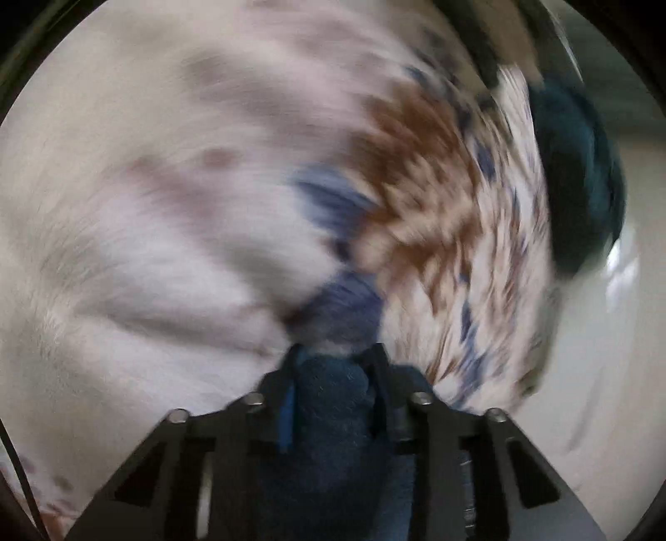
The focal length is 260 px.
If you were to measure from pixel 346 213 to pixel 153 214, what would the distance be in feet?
0.233

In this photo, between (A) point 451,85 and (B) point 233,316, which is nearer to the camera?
(B) point 233,316

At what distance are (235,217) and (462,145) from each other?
180 mm

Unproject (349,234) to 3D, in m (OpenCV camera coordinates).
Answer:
(0.005, -0.020, 0.102)

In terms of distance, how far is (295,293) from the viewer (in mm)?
89

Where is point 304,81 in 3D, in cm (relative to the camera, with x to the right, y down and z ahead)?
(-1.3, -7.9, 7.7)

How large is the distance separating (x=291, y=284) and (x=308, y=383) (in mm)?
39

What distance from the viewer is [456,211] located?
15.8cm

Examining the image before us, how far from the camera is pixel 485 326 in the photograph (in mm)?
217

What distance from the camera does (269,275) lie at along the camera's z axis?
0.082m

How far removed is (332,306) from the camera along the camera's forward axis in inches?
3.97

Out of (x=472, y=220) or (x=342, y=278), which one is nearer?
(x=342, y=278)

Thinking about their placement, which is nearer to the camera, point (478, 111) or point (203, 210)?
point (203, 210)

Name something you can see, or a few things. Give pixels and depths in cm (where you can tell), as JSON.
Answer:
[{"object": "dark teal garment", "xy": [578, 178]}, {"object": "pants", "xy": [328, 416], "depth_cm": 8.6}, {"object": "blanket", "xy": [166, 207], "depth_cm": 5.7}]

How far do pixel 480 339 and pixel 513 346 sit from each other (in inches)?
7.59

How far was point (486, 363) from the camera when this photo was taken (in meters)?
0.241

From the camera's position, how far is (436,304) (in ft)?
0.494

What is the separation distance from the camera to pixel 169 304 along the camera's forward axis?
61 mm
